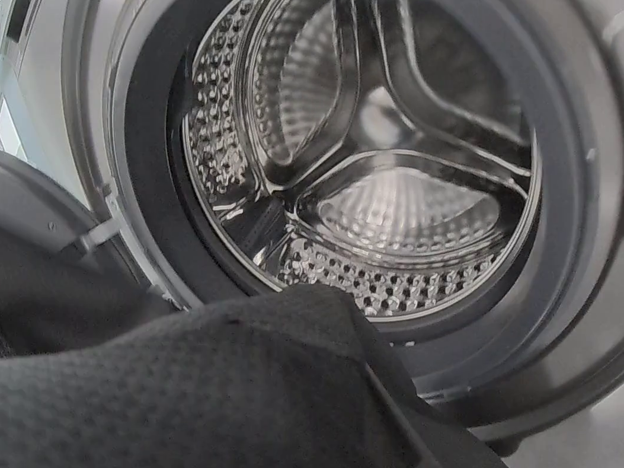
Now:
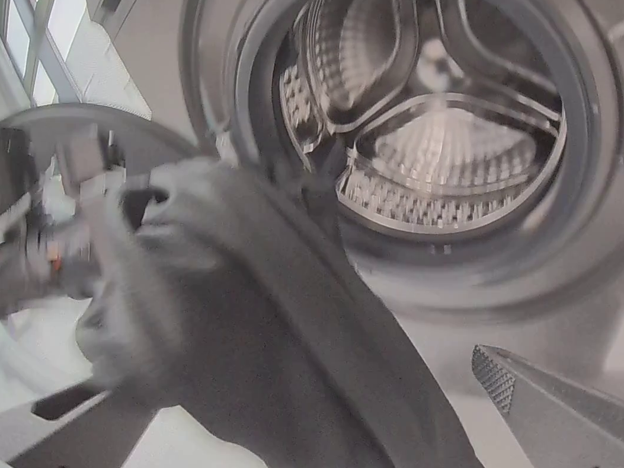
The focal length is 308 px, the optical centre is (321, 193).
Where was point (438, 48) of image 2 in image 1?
[384, 97]
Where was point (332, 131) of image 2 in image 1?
[270, 190]
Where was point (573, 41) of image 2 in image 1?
[552, 43]
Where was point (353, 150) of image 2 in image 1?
[293, 213]
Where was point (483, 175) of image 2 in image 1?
[441, 241]
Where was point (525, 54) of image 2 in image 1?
[484, 102]
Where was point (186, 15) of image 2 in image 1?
[72, 44]
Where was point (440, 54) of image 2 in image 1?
[387, 103]
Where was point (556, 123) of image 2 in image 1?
[524, 179]
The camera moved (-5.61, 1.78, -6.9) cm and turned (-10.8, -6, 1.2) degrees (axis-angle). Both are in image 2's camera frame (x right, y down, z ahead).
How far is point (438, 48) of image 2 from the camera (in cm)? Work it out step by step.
Match in image 1: (384, 97)
Lens distortion: too large to triangulate
Depth ~ 42.2 cm
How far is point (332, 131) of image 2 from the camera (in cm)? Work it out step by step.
Match in image 1: (270, 190)
Lens distortion: small
Corrected for the turn = (270, 190) rotated by (10.8, 6, -1.2) degrees = (301, 132)
Disparity in x = 301 - 332 = -31 px
Pixels from centre = 301 - 321 = -20 px
Depth = (focal length * move right - pixels from centre * move ahead) / disparity = (308 * (-5.61) - (-20) * (-6.9)) / (-31) = (-1727.88 - 138) / (-31) = -1865.88 / (-31) = 60.2 cm
